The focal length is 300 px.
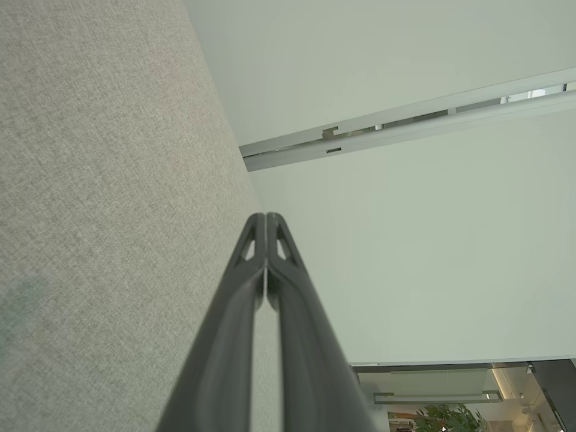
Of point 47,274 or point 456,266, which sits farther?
point 456,266

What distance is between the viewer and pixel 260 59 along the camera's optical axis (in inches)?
23.81

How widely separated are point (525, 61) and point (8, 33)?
2.575ft

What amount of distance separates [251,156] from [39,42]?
0.615 meters

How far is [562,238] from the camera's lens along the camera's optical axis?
2.663 ft

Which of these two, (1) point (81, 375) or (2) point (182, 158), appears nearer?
(1) point (81, 375)

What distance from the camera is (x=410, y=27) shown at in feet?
1.833

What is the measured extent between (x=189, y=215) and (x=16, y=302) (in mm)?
147

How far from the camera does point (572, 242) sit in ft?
2.681

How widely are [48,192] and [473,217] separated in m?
0.900

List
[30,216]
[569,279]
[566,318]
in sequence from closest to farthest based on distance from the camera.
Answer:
[30,216], [569,279], [566,318]

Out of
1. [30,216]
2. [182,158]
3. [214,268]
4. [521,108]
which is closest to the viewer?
[30,216]

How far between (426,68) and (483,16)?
122 mm

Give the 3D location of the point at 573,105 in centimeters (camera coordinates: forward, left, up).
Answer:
(61.4, -58.7, 22.7)

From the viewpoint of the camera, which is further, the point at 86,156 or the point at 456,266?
the point at 456,266

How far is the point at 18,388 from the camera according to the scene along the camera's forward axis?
0.368 ft

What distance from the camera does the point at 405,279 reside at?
95.3 cm

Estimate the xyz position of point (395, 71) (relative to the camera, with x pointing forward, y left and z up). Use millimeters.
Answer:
(607, -222, 300)

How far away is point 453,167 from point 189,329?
28.15 inches

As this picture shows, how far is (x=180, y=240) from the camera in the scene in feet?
0.764

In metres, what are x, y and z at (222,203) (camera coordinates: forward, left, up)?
(0.318, 0.071, 0.014)

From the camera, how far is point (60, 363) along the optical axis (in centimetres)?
13.0

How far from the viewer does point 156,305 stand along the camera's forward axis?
0.647ft
